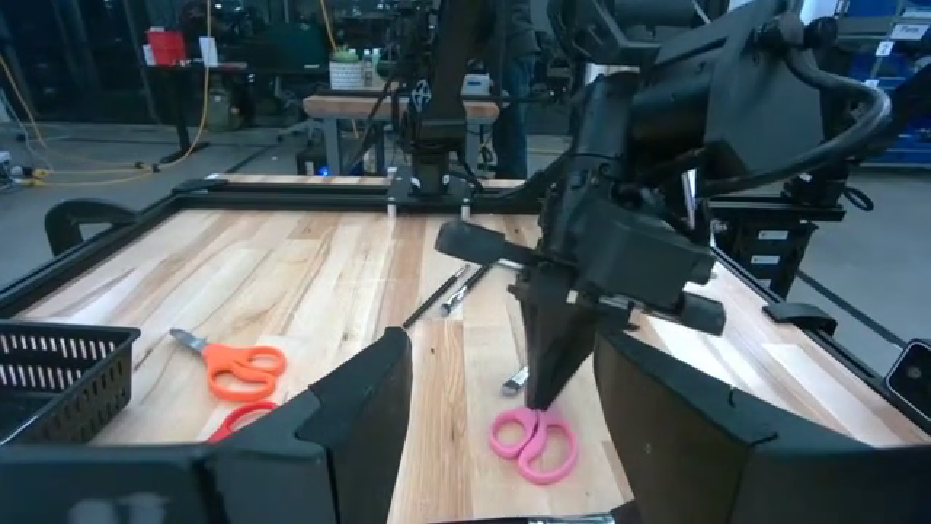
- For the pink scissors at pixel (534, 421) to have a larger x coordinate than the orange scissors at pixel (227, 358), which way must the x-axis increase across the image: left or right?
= right
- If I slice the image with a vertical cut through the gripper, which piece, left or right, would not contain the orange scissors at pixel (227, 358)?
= right
